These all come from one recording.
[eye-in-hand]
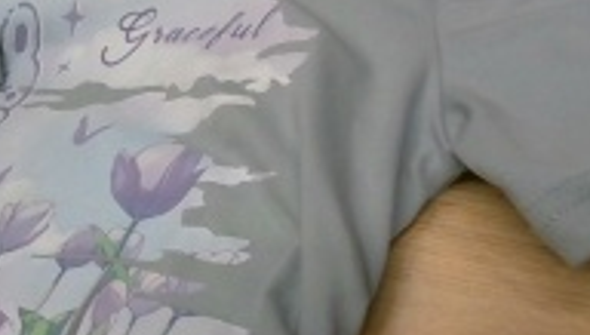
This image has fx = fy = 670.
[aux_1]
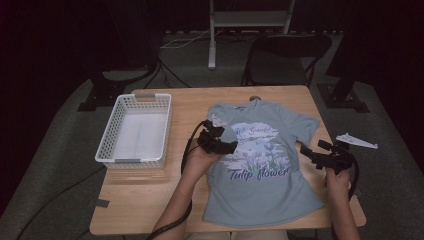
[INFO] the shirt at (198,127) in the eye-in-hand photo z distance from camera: 9.3 inches
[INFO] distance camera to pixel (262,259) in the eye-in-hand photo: 7.8 inches
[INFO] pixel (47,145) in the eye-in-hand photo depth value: 10.1 inches
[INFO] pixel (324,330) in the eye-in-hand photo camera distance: 6.3 inches
